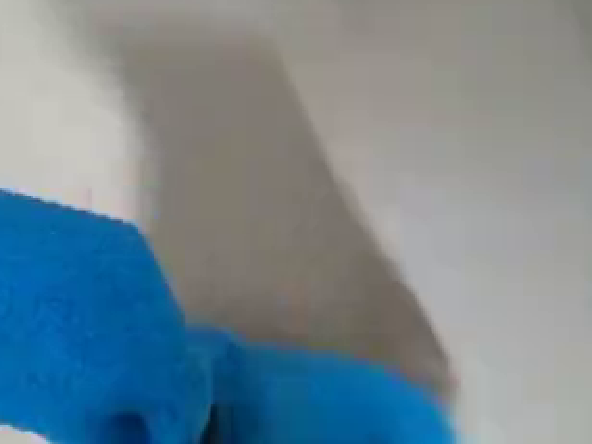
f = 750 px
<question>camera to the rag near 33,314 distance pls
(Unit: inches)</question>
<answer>5.1</answer>
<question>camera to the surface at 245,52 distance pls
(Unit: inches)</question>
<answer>9.7</answer>
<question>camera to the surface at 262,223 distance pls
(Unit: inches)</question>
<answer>10.5</answer>
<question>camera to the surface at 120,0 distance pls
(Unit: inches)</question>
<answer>9.6</answer>
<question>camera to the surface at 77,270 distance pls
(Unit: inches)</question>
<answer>5.2</answer>
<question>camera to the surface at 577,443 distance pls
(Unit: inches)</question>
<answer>10.7</answer>
